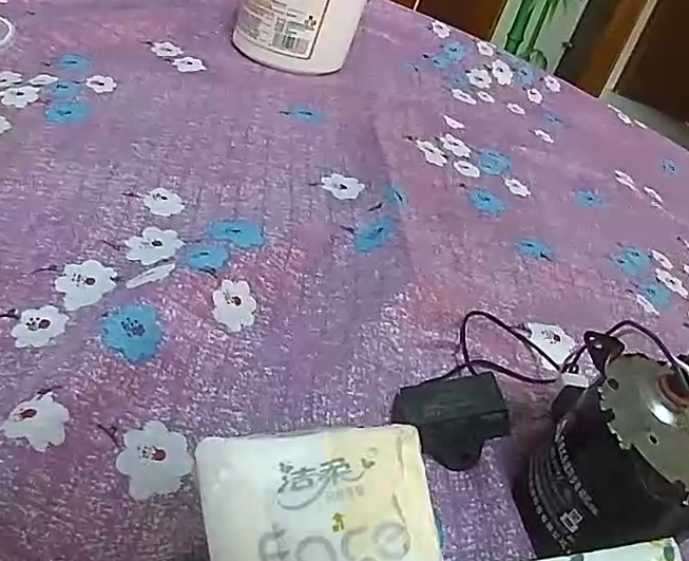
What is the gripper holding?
Nothing that can be seen
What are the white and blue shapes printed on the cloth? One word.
Flowers
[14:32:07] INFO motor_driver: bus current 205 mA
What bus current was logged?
205 mA
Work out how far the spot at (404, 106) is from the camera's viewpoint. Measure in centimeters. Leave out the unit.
45.2
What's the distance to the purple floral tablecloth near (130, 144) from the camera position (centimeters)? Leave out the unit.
31.2
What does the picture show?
A pack of tissues, a black cylindrical device with a cord, a small black box and a white container sit on a purple cloth with white and blue flowers.
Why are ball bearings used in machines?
They reduce friction between moving parts.
